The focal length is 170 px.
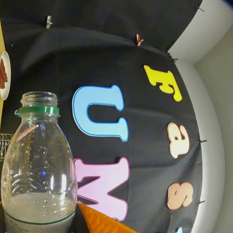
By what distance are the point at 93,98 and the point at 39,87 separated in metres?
0.280

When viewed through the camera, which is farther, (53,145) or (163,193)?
(163,193)

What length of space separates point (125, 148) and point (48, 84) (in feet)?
1.745

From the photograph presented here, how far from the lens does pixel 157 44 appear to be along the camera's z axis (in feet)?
4.562

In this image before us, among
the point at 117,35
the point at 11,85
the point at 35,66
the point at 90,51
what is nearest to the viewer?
the point at 11,85

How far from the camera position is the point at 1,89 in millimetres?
497

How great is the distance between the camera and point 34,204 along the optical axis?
0.296ft

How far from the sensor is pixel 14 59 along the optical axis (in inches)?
31.01

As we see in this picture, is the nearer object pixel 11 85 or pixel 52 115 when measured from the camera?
pixel 52 115

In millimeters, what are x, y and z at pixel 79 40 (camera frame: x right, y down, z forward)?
(-196, -592, 1049)

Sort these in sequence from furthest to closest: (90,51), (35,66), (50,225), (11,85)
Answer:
(90,51) > (35,66) > (11,85) > (50,225)

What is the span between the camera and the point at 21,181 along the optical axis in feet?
0.306

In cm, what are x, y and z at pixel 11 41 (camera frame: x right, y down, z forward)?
(-57.4, -56.6, 81.8)

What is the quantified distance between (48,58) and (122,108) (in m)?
0.534

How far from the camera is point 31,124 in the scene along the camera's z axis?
0.365ft

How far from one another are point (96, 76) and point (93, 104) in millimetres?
216

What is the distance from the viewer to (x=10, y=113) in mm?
640

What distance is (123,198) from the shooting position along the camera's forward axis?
74.2 centimetres

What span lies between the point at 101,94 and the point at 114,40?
603 millimetres

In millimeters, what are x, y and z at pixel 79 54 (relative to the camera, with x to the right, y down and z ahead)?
(-192, -445, 991)

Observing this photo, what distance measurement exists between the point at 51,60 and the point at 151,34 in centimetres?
90.9

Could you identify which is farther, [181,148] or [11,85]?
[181,148]

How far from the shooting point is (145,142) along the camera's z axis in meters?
0.932
